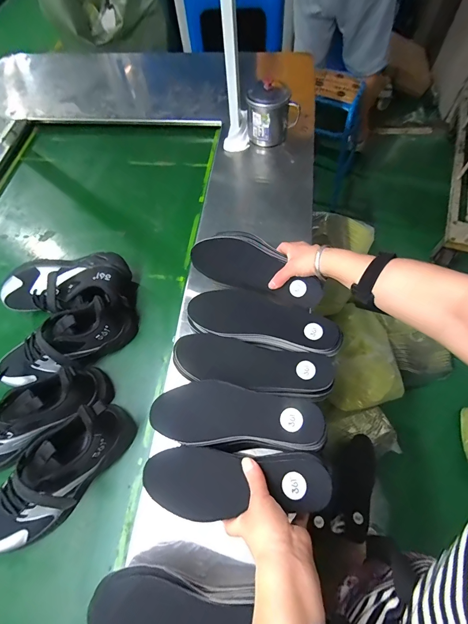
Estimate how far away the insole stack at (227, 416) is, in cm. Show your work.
Opposite edges: (149, 412), (324, 421)
True size ≈ 22.2 cm
Size in pixels = √((324 − 149)² + (421 − 412)²) = 175 px
Focal length ≈ 300 px
Distance = focal length × true size ÷ size in pixels = 300 × 22.2 ÷ 175 = 38.1 cm
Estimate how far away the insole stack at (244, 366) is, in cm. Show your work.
Opposite edges: (173, 353), (334, 378)
True size ≈ 24.6 cm
Size in pixels = √((334 − 173)² + (378 − 353)²) = 163 px
Distance = focal length × true size ÷ size in pixels = 300 × 24.6 ÷ 163 = 45.3 cm
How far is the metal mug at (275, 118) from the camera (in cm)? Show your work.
Opposite edges: (273, 82), (273, 147)
True size ≈ 14.9 cm
Size in pixels = 147 − 82 = 65 px
Distance = focal length × true size ÷ size in pixels = 300 × 14.9 ÷ 65 = 68.8 cm
